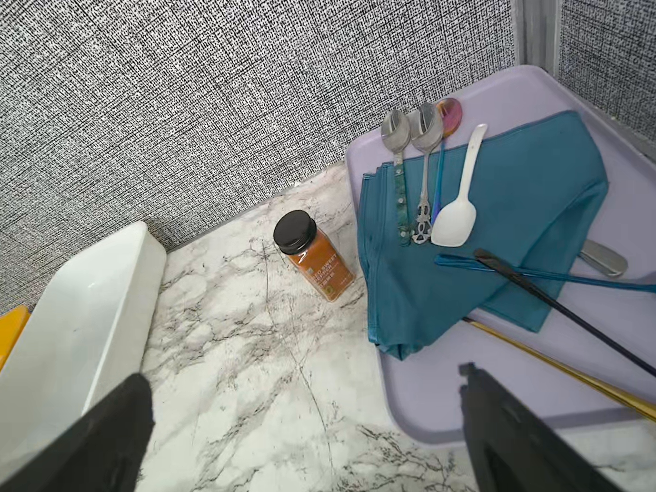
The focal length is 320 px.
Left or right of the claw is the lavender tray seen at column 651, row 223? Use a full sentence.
Measured against the claw, the lavender tray seen at column 651, row 223 lies right.
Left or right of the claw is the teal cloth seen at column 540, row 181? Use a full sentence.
Measured against the claw, the teal cloth seen at column 540, row 181 lies right.
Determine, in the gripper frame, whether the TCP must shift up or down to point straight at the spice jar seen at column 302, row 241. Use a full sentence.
To aim directly at the spice jar seen at column 302, row 241, the end effector must shift, in its own frame, down.
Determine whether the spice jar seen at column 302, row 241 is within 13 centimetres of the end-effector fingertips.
No
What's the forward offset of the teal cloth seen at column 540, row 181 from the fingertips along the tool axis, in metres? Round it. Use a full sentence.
Depth-wise, along the approach, the teal cloth seen at column 540, row 181 lies in front of the fingers by 0.24 metres.
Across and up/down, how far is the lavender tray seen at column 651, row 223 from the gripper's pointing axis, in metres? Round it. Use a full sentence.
In gripper coordinates, pointing the fingers straight at the lavender tray seen at column 651, row 223 calls for a shift of 0.29 metres right and 0.04 metres down.
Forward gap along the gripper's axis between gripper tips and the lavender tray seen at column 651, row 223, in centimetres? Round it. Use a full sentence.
In the pointing direction, the distance still to close between the jaws and the lavender tray seen at column 651, row 223 is 17 centimetres.
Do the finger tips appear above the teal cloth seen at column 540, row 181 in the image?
No.
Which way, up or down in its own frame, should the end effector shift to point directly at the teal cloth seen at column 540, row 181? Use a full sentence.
To aim directly at the teal cloth seen at column 540, row 181, the end effector must shift, in its own frame, down.
